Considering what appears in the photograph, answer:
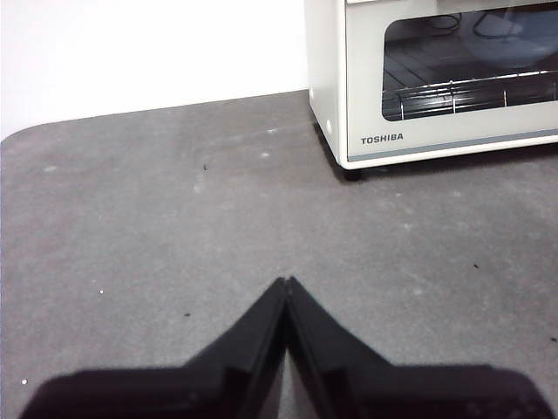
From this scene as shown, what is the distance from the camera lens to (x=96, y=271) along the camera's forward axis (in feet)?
1.085

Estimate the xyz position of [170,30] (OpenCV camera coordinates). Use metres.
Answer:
(-0.180, -0.281, 0.624)

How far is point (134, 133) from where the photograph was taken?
59.4 cm

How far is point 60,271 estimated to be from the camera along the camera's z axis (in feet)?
1.094

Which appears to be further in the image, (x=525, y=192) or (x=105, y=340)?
(x=525, y=192)

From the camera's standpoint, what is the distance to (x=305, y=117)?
1.929 feet

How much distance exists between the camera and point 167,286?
1.007ft

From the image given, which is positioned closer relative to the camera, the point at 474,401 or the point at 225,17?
the point at 474,401

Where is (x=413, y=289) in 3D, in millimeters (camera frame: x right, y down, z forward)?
(91, 56, 282)

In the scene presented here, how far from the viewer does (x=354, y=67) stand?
34.6cm

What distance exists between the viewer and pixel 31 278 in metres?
0.329

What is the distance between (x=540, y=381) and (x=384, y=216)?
0.176 m

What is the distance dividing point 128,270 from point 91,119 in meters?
0.442

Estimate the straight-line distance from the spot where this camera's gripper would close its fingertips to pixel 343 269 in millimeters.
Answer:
188

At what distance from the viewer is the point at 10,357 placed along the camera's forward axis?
0.263 meters

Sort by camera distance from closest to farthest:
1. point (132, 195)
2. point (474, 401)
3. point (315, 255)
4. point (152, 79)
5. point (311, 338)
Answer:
point (474, 401) < point (311, 338) < point (315, 255) < point (132, 195) < point (152, 79)

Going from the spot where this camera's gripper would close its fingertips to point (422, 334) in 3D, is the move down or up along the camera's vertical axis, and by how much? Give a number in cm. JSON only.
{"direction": "down", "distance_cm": 4.8}

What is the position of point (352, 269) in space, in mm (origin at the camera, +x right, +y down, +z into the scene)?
(52, 46, 305)

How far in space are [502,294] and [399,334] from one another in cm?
8.1

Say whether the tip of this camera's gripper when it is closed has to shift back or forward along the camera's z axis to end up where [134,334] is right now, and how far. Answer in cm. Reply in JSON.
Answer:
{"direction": "forward", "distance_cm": 14.7}

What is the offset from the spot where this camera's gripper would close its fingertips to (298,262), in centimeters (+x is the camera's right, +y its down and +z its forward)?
(1.0, 1.2, 19.4)

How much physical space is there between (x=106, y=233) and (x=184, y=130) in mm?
254

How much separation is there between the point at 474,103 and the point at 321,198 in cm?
16.8

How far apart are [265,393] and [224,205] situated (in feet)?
1.050

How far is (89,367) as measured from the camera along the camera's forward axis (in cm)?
25.1

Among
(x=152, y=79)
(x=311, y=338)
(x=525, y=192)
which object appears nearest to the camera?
(x=311, y=338)

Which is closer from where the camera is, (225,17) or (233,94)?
(225,17)
